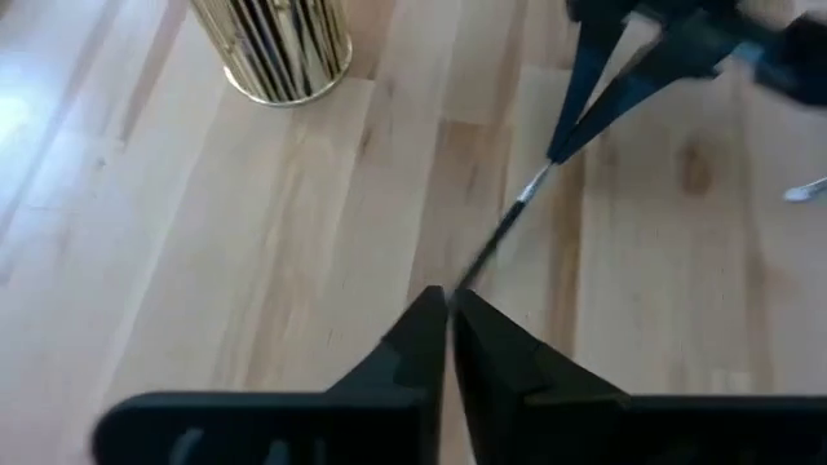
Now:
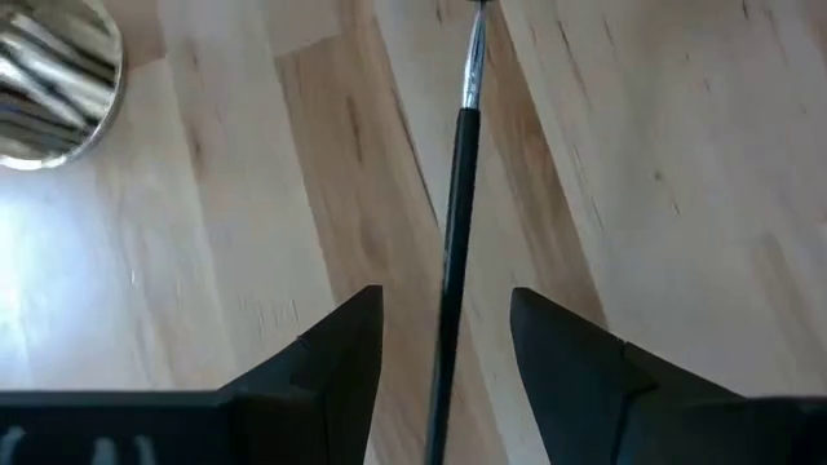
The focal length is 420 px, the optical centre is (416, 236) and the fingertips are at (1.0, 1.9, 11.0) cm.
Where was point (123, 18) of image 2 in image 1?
[357, 46]
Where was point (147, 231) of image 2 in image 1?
[305, 177]
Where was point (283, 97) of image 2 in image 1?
[435, 144]
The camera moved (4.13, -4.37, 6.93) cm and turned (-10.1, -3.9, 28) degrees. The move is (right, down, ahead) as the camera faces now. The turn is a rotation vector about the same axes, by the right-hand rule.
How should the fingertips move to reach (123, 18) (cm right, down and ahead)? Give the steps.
In image 1: (357, 46)
Lens distortion: small
Without the rotation = (357, 46) rotated by (10.1, 3.9, -28) degrees = (274, 4)
Shift in x = 274 − 123 = 151 px
Pixels from centre = 274 − 416 = -142 px
Depth = (focal length × move right − pixels from centre × move ahead) ÷ shift = (420 × 4.13 − (-142) × 6.93) ÷ 151 = (1734.6 − (-984.06)) ÷ 151 = 2718.66 ÷ 151 = 18.0 cm
Right of the camera ≈ -12.8 cm
Down from the camera ≈ -9.5 cm
From the fingertips = (right, down, depth) − fingertips = (-12.8, -9.5, 18.0) − (1.0, 1.9, 11.0) = (-13.8, -11.4, 7.0) cm
Would closing now pinch that exact spot? no
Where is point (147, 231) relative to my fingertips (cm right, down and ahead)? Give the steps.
In image 1: (305, 177)
Lens distortion: small
Without the rotation = (305, 177) rotated by (10.1, 3.9, -28) degrees = (299, 158)
Shift in x = 299 − 147 = 152 px
Pixels from centre = 299 − 416 = -117 px
Depth = (focal length × move right − pixels from centre × move ahead) ÷ shift = (420 × 4.13 − (-117) × 6.93) ÷ 152 = (1734.6 − (-810.81)) ÷ 152 = 2545.41 ÷ 152 = 16.7 cm
Right of the camera = (x − centre x) × depth ÷ focal length = (147 − 416) × 16.7 ÷ 420 = -10.7 cm
Down from the camera = (y − centre y) × depth ÷ focal length = (231 − 236) × 16.7 ÷ 420 = -0.2 cm
From the fingertips = (right, down, depth) − fingertips = (-10.7, -0.2, 16.7) − (1.0, 1.9, 11.0) = (-11.7, -2.1, 5.7) cm
Would closing now pinch that exact spot? no
